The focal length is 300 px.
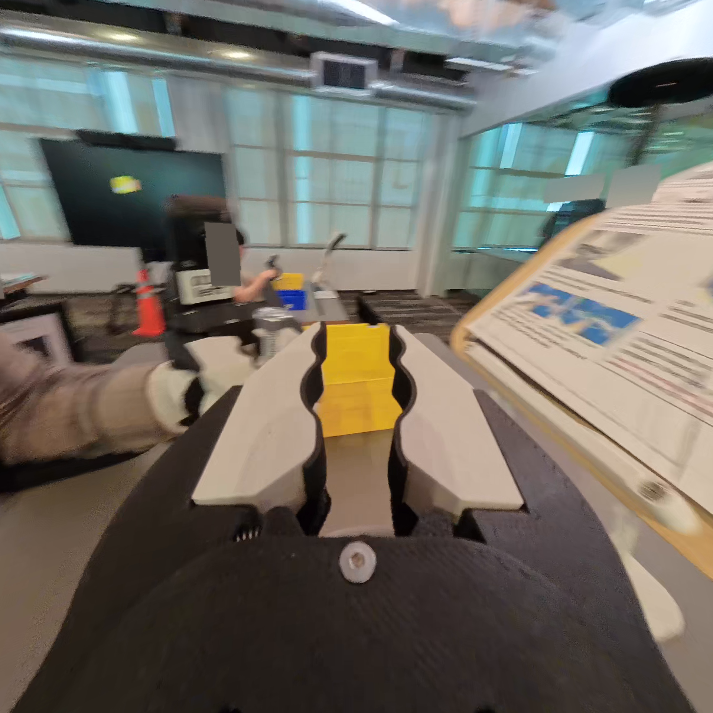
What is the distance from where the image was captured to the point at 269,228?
15.781 feet

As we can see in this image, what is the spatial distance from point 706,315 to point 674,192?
0.603 ft

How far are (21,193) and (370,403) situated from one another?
234.76 inches

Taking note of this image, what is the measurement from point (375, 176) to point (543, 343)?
541.1 centimetres

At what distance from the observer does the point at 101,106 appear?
3710mm

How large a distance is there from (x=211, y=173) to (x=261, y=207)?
1.631 meters

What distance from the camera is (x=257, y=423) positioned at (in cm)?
8.1

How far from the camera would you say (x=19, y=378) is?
0.320 m

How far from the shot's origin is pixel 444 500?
0.064 meters

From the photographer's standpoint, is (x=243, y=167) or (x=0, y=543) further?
(x=243, y=167)

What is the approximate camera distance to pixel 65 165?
9.256ft

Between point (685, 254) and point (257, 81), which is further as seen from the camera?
point (257, 81)

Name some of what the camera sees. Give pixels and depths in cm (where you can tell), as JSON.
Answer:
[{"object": "bolt", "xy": [270, 322], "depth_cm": 15.6}, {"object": "stand", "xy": [550, 405], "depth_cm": 22.9}, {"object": "yellow bin", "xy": [359, 378]}]

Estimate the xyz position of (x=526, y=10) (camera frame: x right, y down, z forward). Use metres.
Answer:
(1.452, -2.963, 2.562)

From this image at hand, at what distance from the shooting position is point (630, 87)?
3.847 ft

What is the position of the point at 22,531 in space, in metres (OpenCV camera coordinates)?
(-0.338, 0.177, 0.302)

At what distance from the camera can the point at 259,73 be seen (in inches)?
134.95

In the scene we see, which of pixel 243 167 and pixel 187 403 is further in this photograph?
pixel 243 167
